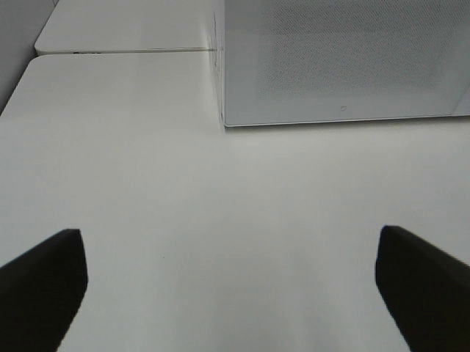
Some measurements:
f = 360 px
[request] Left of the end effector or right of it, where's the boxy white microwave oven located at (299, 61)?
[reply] Confirmed: right.
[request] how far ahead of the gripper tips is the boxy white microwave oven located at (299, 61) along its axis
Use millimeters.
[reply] The boxy white microwave oven located at (299, 61) is 343 mm ahead.
